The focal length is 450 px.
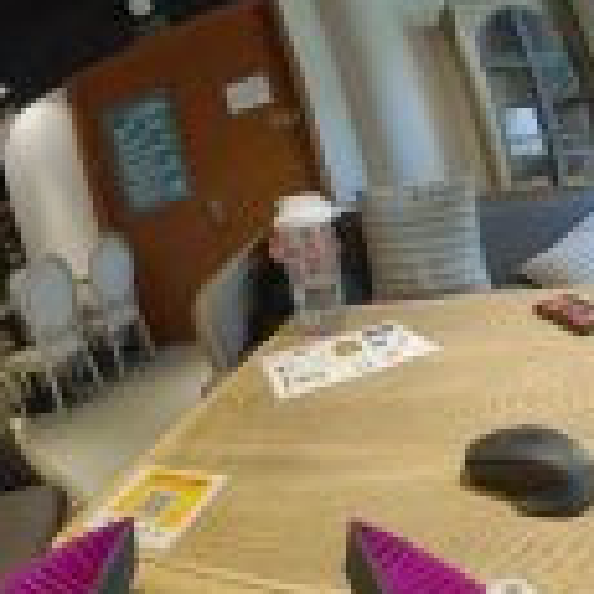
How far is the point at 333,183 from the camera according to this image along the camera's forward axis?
9.586 ft

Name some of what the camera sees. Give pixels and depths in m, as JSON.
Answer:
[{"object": "person", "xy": [271, 291], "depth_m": 1.522}, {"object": "yellow card", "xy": [162, 503], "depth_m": 0.364}, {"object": "small brown box", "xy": [575, 312], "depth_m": 0.547}, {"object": "printed sheet", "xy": [343, 358], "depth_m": 0.616}, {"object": "round wooden table", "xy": [333, 488], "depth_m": 0.346}, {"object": "dark computer mouse", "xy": [534, 467], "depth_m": 0.264}]

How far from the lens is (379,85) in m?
2.527

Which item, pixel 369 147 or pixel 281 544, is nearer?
pixel 281 544

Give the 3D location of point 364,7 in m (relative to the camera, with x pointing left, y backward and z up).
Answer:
(-0.478, -2.373, 1.831)

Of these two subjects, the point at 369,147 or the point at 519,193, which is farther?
the point at 369,147

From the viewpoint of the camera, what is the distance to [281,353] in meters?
0.683

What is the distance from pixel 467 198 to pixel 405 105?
1360mm

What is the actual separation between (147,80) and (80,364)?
7.600 ft

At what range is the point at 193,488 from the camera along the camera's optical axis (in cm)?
38.1

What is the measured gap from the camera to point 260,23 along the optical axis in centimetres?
277.0

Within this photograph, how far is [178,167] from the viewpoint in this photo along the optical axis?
127.64 inches

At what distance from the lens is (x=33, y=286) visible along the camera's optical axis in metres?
2.476

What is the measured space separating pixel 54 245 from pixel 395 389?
3.813 m

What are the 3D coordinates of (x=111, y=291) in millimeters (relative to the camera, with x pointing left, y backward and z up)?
(1371, -3175, 68)

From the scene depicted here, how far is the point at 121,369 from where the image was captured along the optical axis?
3.319 metres

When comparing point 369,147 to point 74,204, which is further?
point 74,204

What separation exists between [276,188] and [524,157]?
1.674 meters
